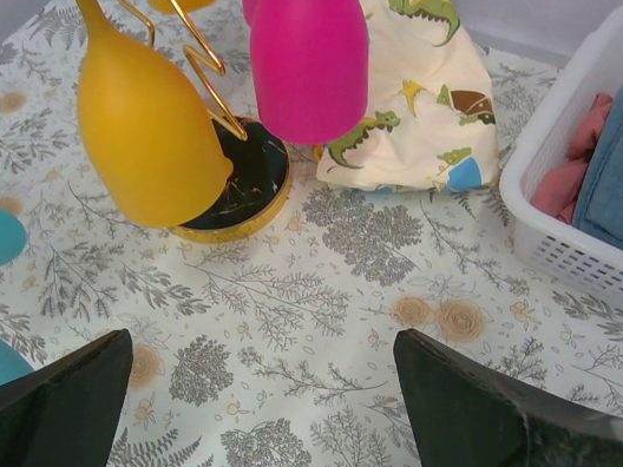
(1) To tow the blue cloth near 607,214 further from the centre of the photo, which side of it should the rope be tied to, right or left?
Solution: right
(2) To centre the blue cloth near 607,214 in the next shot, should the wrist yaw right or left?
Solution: right
